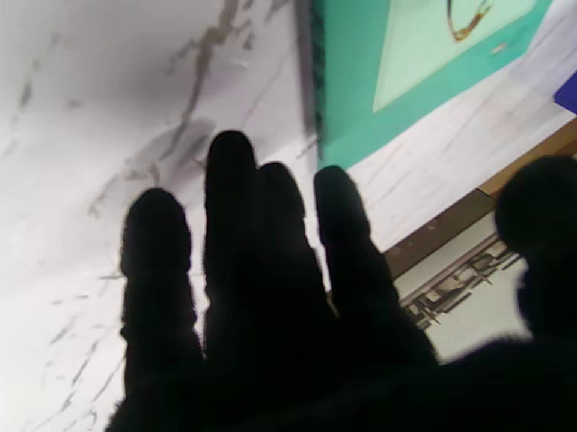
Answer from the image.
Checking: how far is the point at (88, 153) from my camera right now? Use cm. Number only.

8.5

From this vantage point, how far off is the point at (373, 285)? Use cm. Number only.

9.5

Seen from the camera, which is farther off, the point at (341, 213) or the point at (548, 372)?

point at (341, 213)

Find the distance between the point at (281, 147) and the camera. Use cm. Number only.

14.3

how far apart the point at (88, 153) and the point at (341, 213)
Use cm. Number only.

7.6

